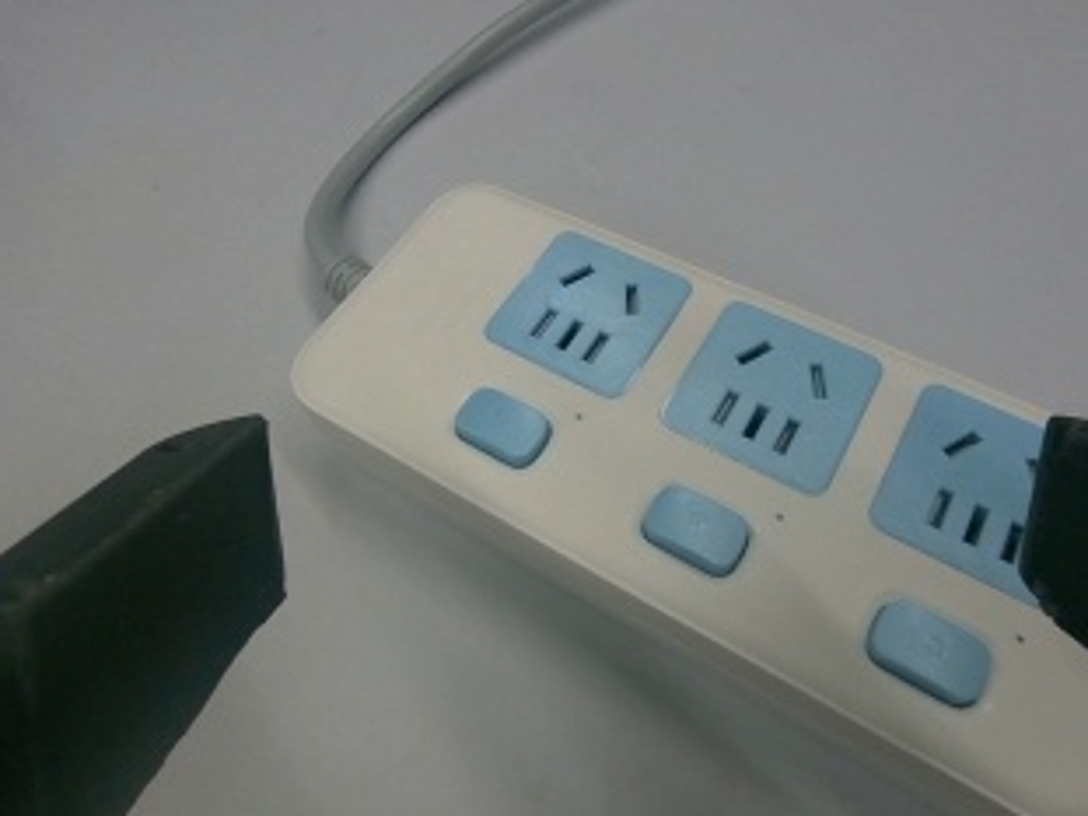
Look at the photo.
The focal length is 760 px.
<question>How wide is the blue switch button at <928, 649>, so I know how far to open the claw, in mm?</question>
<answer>12 mm wide.</answer>
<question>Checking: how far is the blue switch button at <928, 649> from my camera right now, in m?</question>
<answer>Its depth is about 0.121 m.</answer>
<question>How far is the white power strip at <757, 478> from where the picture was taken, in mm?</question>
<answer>It's roughly 140 mm from the lens.</answer>
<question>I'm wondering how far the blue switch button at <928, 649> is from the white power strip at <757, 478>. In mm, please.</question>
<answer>Best guess: 39 mm.</answer>
